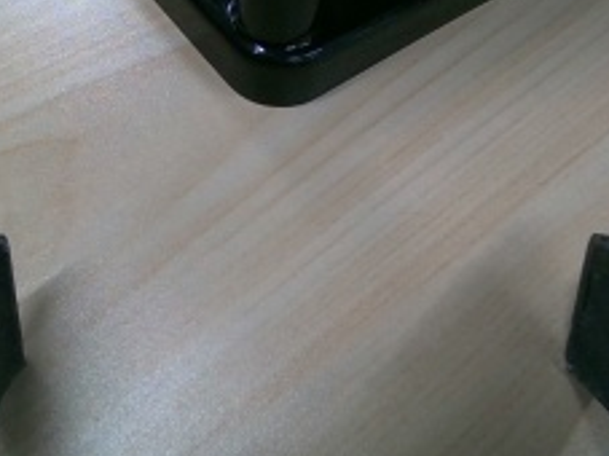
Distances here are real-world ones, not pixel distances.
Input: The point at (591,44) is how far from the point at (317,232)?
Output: approximately 8.0 cm
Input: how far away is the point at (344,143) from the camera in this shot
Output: approximately 11.8 cm
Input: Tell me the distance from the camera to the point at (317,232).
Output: approximately 10.9 cm
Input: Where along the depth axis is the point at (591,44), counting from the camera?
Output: approximately 13.7 cm
